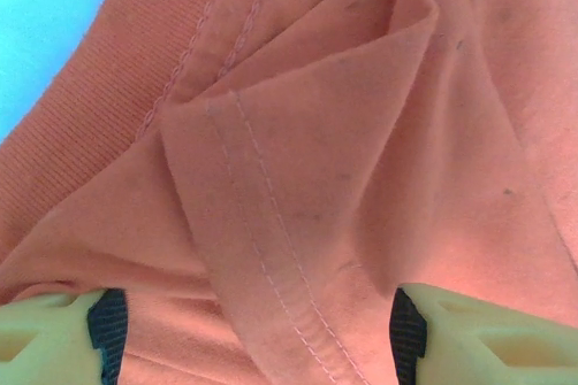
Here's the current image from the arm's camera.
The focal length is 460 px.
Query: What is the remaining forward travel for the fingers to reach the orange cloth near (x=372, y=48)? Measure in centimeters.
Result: 2.7 centimeters ahead.
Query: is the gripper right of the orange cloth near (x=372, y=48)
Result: no
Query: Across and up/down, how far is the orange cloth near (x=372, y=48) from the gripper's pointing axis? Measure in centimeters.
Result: Go 2.4 centimeters right and 4.7 centimeters up.
